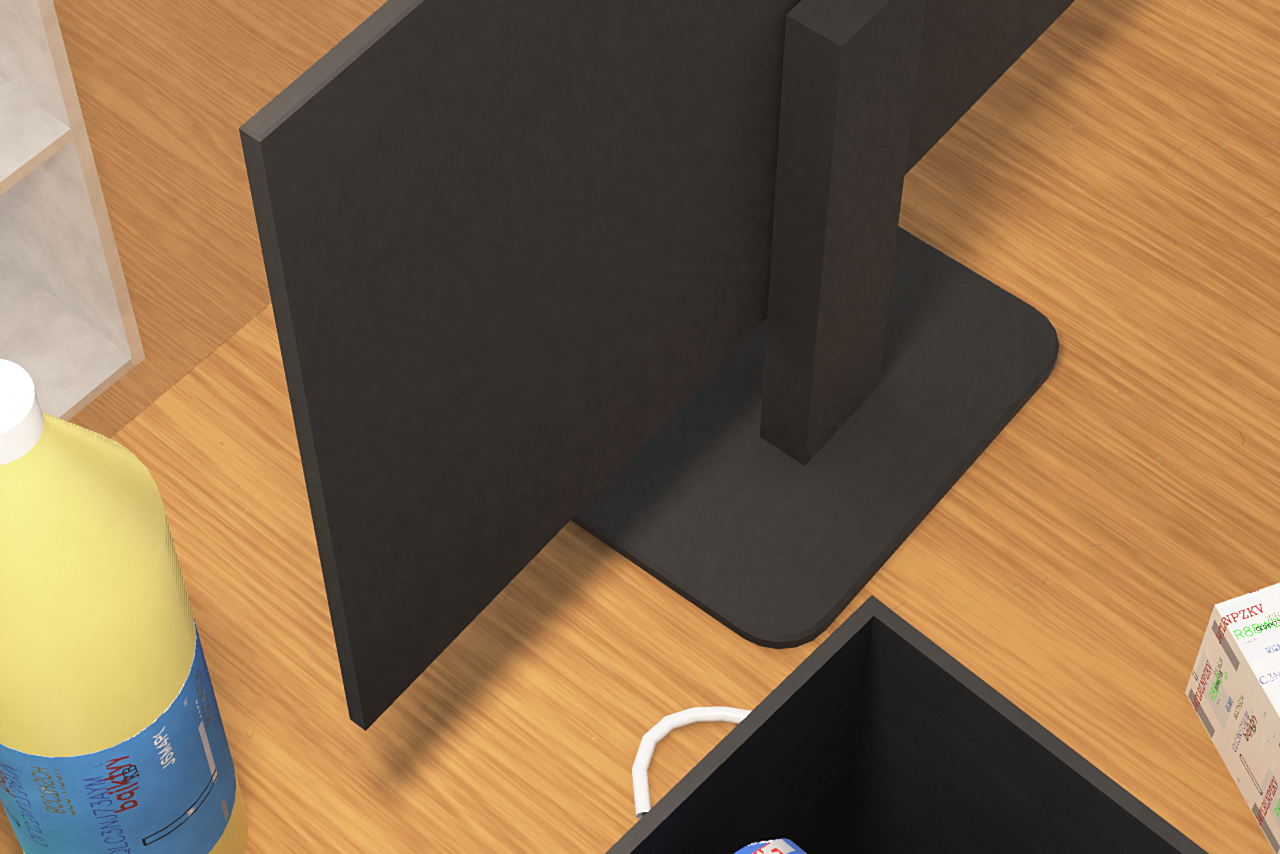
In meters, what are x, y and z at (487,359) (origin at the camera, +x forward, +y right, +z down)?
(0.928, -0.053, -0.023)

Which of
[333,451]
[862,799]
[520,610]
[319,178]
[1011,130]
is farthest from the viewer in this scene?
[1011,130]

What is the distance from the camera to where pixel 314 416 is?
848mm

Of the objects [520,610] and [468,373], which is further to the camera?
[520,610]

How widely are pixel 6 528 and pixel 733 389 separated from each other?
1.412 feet

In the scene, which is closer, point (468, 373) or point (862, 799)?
point (468, 373)

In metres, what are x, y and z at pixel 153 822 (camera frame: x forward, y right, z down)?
(0.999, -0.180, 0.147)

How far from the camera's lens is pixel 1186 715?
112.7cm

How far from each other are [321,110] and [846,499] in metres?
0.47

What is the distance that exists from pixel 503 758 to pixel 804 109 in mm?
303

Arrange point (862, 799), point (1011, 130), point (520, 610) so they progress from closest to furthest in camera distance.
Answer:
point (862, 799), point (520, 610), point (1011, 130)

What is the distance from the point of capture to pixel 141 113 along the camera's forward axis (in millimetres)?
2374

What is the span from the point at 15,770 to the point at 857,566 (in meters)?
0.38

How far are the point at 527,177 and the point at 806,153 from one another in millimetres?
177

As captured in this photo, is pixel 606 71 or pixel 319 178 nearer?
pixel 319 178

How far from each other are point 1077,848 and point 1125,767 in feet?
0.72

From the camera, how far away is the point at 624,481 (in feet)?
3.88

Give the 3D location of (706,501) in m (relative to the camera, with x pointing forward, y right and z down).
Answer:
(1.176, 0.029, 0.033)

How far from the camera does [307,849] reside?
1.09 m

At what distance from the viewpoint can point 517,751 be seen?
1117 mm

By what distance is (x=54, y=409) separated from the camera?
217.9 centimetres

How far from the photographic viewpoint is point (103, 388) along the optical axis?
2.20m

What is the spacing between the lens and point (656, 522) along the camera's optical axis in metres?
1.17
